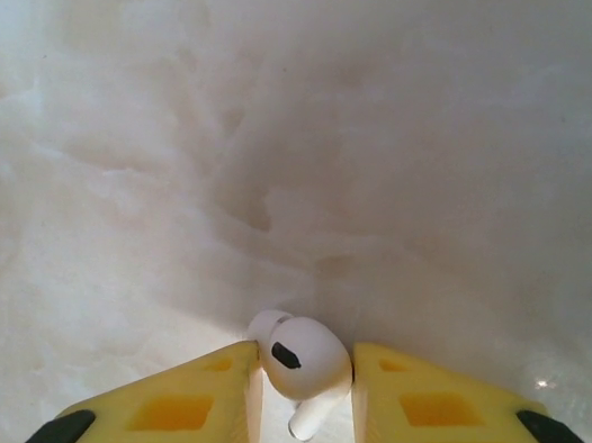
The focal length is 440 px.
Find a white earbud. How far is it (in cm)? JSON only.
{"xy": [303, 359], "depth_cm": 8.3}
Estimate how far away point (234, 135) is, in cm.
8.6
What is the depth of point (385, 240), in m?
0.084
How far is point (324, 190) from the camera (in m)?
0.084
